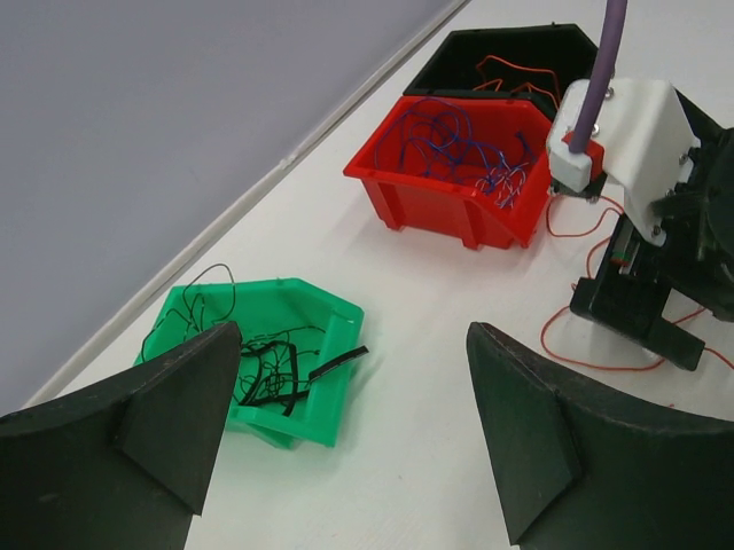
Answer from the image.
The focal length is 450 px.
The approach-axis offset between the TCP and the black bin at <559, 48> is 39.0 centimeters.
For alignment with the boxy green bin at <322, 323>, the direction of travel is left.
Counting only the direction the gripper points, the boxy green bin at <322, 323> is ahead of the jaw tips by 14.5 centimeters.
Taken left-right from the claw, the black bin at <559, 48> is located 20.1 centimeters to the right.
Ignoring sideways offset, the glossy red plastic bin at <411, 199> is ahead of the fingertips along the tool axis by 24.2 centimeters.
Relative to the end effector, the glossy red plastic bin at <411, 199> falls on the right.
